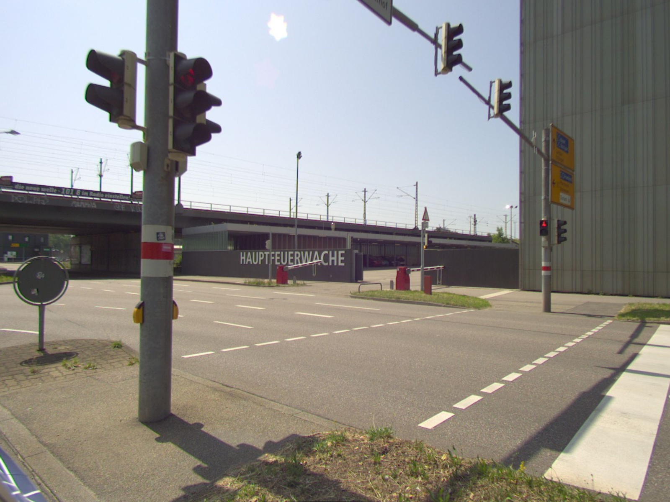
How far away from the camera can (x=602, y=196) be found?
19717 mm

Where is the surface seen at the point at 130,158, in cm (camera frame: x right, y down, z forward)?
(-176, -77, 357)

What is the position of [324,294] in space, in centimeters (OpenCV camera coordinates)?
(-57, 226, 2224)

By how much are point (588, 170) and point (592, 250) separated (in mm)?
3709

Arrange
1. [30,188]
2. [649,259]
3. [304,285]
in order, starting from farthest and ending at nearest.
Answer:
[30,188] > [304,285] > [649,259]

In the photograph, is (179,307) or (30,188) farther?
(30,188)

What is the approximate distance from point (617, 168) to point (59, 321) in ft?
73.4

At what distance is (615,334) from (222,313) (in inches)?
401

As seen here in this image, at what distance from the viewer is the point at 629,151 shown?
19105 millimetres

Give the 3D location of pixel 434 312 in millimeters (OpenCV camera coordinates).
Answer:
(3307, 2010, 14043)

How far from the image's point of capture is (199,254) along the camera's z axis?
41873 mm

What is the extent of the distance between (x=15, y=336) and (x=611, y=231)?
72.9ft

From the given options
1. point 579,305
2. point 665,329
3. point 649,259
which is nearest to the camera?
point 665,329

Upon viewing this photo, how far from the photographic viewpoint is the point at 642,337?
9.06m

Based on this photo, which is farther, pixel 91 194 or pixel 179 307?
pixel 91 194

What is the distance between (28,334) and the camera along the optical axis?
26.8 ft

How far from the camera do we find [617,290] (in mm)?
19235

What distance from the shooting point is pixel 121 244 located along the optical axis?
2039 inches

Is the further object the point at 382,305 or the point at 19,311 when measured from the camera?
the point at 382,305

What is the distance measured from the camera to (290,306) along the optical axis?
590 inches

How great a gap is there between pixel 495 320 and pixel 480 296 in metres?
8.44

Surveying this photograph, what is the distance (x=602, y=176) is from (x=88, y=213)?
42.9m

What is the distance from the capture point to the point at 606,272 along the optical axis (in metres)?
19.6
